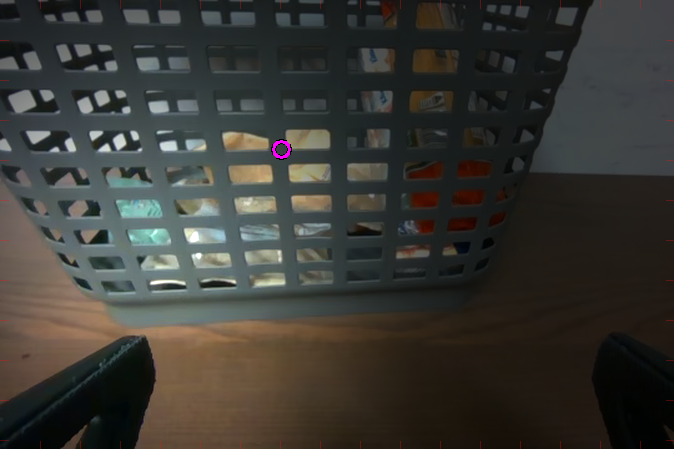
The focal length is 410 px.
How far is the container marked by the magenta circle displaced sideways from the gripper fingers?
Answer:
2.3 inches left
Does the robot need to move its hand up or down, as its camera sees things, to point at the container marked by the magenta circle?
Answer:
up
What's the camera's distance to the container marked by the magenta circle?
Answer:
9.4 inches
